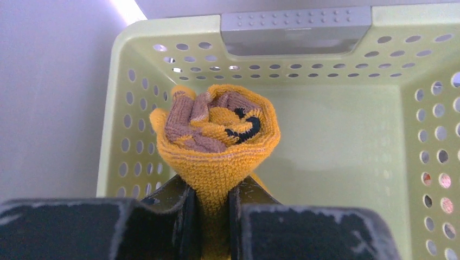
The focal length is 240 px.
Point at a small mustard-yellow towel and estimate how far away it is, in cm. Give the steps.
Location: (217, 129)
Endpoints: (184, 179), (278, 141)
Span in pixels = sqrt((278 - 184)**2 + (179 - 141)**2) = 101 px
True span ~ 4.3 cm
Depth = focal length * true span / span in pixels = 240 * 4.3 / 101 = 10.2 cm
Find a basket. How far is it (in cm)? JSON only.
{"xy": [366, 99], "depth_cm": 18.2}
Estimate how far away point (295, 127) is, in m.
0.189
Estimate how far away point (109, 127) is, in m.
0.143
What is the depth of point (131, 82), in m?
0.158
